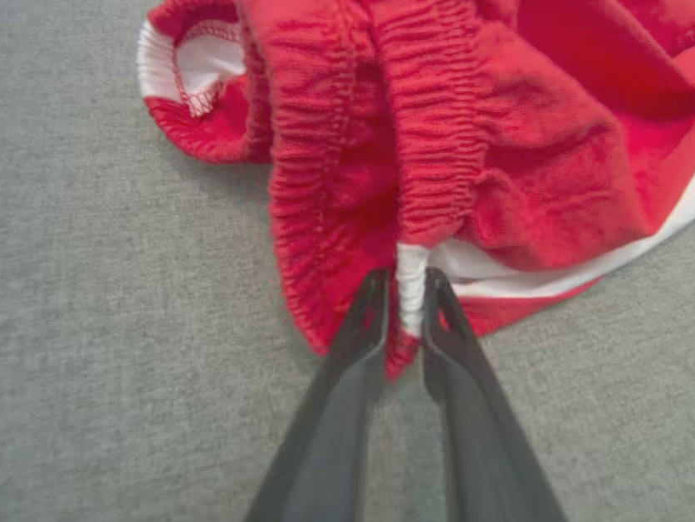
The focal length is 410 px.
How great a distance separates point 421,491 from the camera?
0.302 ft

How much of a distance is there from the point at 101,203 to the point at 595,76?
0.525 feet

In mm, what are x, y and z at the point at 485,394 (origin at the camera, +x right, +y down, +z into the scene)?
(23, 22, 65)

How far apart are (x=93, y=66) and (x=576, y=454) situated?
210 millimetres

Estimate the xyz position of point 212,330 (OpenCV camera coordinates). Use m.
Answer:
(-0.034, 0.018, 0.108)

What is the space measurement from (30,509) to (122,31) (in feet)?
0.580

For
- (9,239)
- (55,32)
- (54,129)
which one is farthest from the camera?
(55,32)

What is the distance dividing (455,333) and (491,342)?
0.037 m

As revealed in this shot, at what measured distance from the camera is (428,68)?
0.081 m

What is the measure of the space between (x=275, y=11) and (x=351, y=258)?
0.056m

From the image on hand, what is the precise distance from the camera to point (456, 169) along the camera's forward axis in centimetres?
8.4

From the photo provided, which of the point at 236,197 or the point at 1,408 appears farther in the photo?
the point at 236,197

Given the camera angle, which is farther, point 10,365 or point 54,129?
point 54,129

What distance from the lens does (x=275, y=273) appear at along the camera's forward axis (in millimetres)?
117

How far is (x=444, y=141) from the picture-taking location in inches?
3.25

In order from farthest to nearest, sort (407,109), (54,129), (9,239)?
(54,129) → (9,239) → (407,109)

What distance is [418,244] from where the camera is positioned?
0.288ft

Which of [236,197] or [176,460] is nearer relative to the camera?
[176,460]

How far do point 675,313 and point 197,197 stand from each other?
155 mm

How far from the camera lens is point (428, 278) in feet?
0.301

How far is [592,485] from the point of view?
94 mm

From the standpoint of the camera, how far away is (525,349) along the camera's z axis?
0.358 feet

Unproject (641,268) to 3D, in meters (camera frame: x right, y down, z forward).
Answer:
(0.098, 0.003, 0.125)
